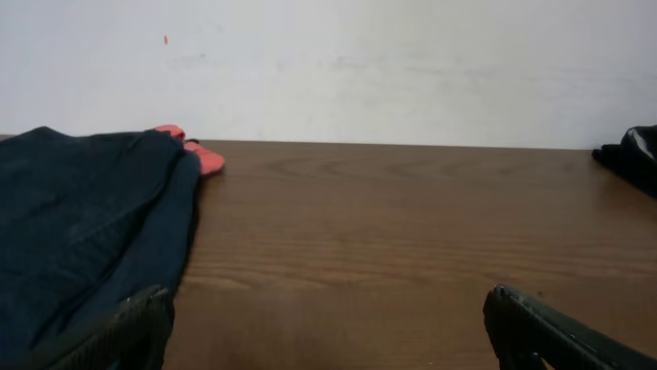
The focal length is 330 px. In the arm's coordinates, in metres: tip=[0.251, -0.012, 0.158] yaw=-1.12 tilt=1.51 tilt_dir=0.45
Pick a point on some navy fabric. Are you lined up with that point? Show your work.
Navy fabric: pixel (99, 189)
Spot straight below the gripper: below the picture
Error right in the picture ≈ -0.247 m
Error up in the picture ≈ 0.251 m
Picture right, in the arm's axes = (cos(yaw), sin(yaw)) = (cos(-1.12), sin(-1.12)) = (0.436, -0.900)
Picture up, in the arm's axes = (-sin(yaw), cos(yaw)) = (0.900, 0.436)
Move = error right · picture right + error up · picture up = -0.247 · (0.436, -0.900) + 0.251 · (0.900, 0.436) = (0.118, 0.332) m
Target = tip + move = (0.251, -0.012) + (0.118, 0.332) = (0.369, 0.320) m
Distance to move = √(0.118² + 0.332²) = 0.352 m
Lined up (within 0.02 m)? 0.352 ≥ 0.02, so no
